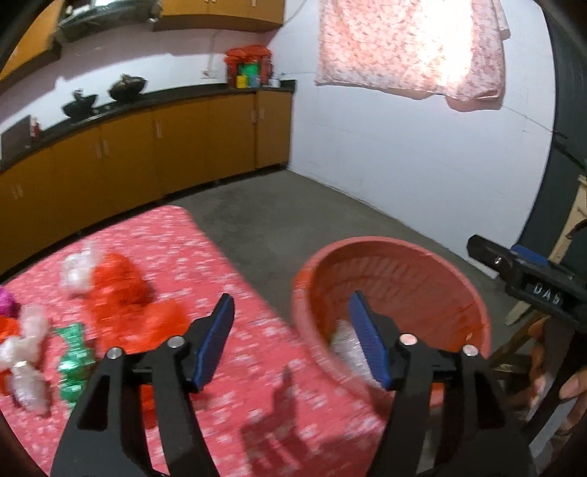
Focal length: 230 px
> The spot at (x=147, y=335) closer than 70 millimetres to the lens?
No.
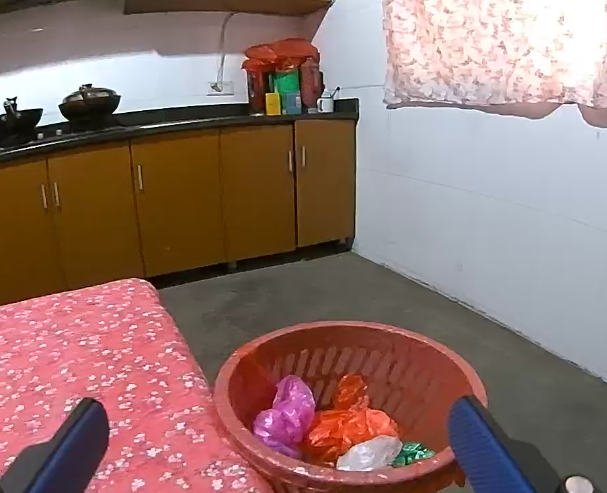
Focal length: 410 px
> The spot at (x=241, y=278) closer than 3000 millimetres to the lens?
Yes.
